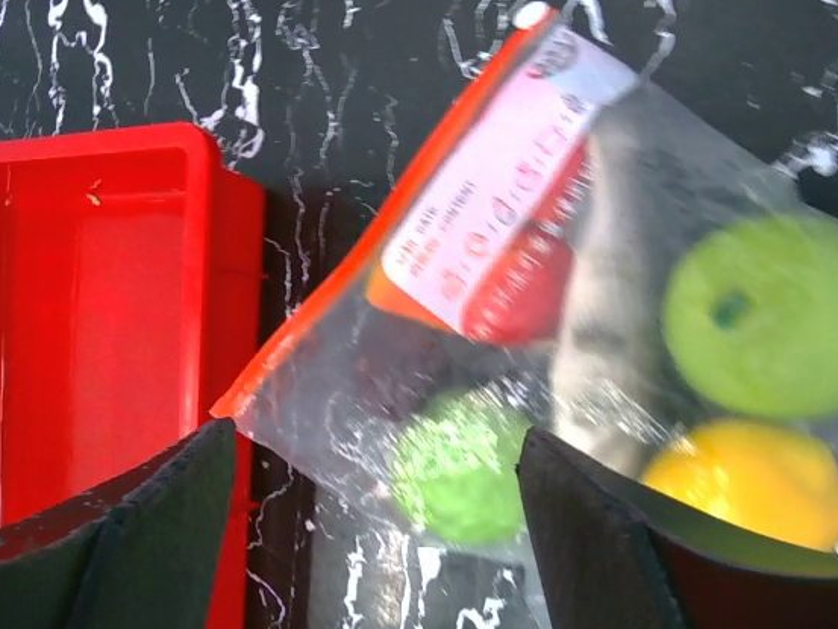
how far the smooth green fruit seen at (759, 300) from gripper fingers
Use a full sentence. The gap between the jaw tips and the smooth green fruit seen at (759, 300) is about 16 cm.
